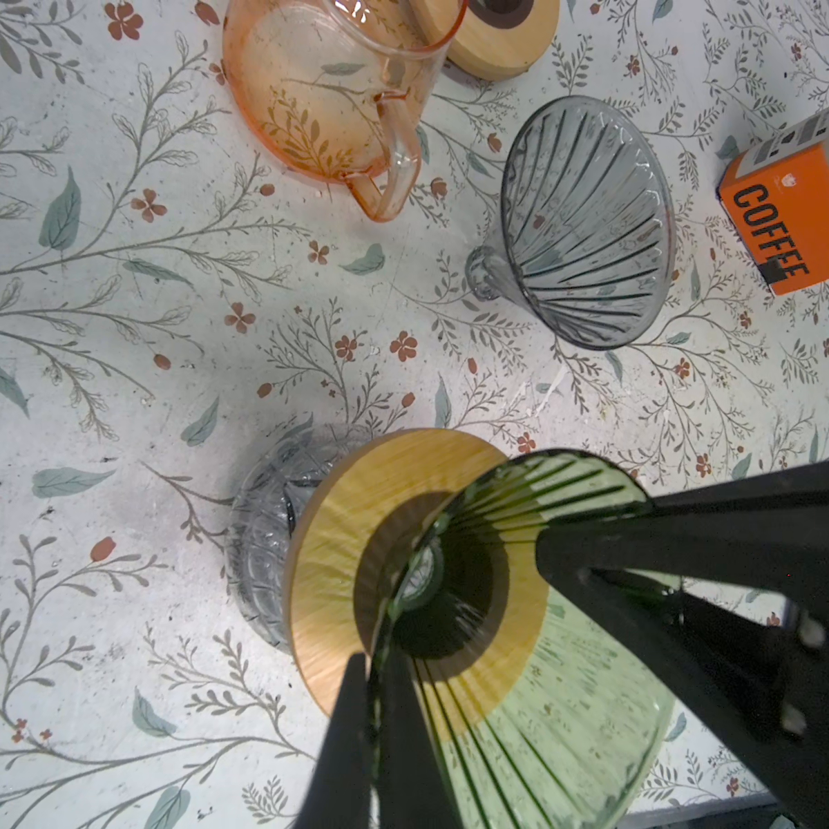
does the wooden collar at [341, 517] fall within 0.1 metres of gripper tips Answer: yes
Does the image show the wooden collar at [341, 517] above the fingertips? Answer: yes
